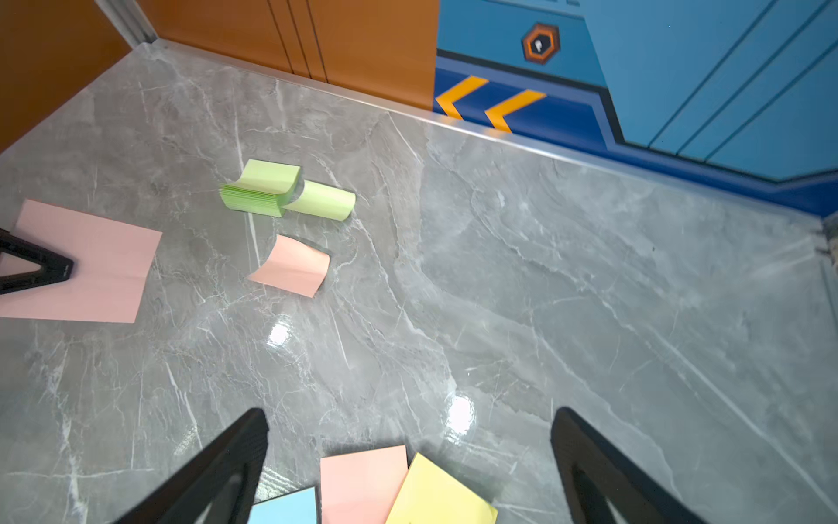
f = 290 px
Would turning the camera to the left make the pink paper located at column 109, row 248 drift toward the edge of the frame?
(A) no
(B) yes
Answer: A
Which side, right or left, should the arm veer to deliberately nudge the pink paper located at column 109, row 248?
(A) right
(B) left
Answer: B
